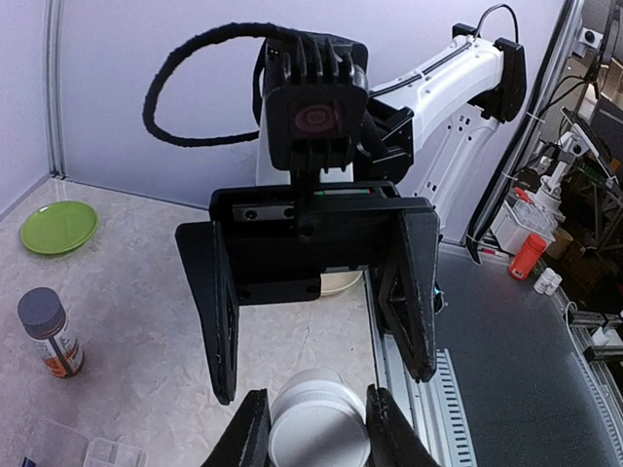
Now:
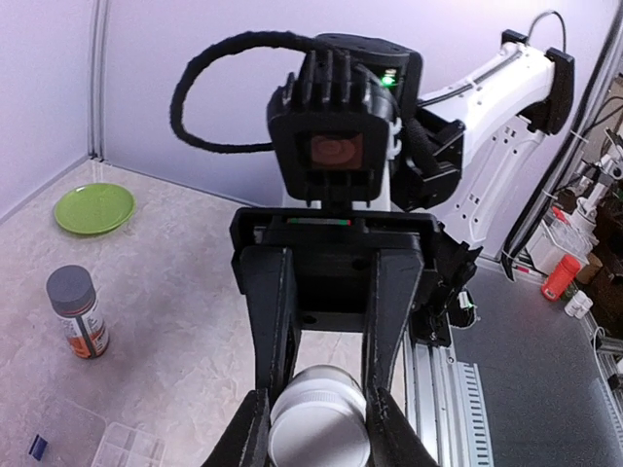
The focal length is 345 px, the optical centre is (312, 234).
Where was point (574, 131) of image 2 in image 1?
[530, 113]
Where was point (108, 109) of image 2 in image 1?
[66, 125]
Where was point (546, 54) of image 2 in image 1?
[495, 44]
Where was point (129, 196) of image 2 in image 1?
[92, 211]
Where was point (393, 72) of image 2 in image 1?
hidden
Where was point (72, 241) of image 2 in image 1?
[40, 263]
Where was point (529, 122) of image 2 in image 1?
[482, 109]
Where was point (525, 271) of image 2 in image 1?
[491, 253]
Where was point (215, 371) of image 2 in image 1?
[188, 378]
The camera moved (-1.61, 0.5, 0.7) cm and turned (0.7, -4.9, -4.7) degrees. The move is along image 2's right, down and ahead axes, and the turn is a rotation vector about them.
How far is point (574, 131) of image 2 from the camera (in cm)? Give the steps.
In image 1: (530, 113)
Lens distortion: too large to triangulate
Estimated depth ≈ 54.0 cm
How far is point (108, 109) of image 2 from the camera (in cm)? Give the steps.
In image 1: (66, 125)
Lens distortion: too large to triangulate
Estimated depth ≈ 67.0 cm
